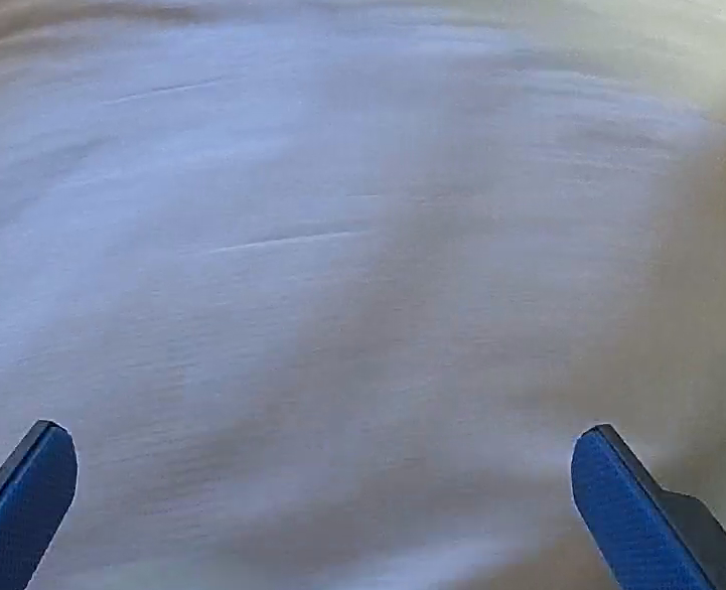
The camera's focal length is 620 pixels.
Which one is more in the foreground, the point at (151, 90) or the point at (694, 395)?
point at (694, 395)

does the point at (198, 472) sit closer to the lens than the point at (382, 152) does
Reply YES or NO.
YES

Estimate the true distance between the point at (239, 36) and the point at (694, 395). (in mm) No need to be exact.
260

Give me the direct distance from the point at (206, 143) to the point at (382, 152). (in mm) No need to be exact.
67

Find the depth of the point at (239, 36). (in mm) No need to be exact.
289

